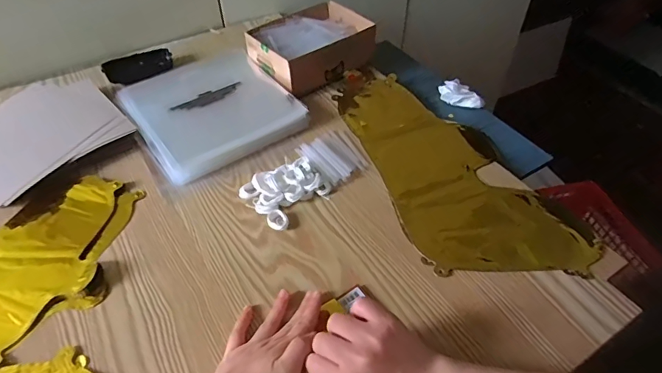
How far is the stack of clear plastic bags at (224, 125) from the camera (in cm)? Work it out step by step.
Edge pixels: (151, 154), (288, 91)
Actual size ≈ 22.9 cm
Size in pixels = √((288 − 151)² + (154 − 91)²) = 151 px
Focal length ≈ 440 px
Depth = focal length × actual size / size in pixels = 440 × 22.9 / 151 = 66.7 cm
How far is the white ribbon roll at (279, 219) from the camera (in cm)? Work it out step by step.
Edge pixels: (266, 220), (289, 220)
Actual size ≈ 2.7 cm
Size in pixels = 289 − 266 = 23 px
Depth = focal length × actual size / size in pixels = 440 × 2.7 / 23 = 51.7 cm
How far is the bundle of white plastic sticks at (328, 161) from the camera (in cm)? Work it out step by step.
Edge pixels: (316, 138), (345, 181)
Actual size ≈ 7.2 cm
Size in pixels = √((345 − 316)² + (181 − 138)²) = 52 px
Depth = focal length × actual size / size in pixels = 440 × 7.2 / 52 = 60.9 cm
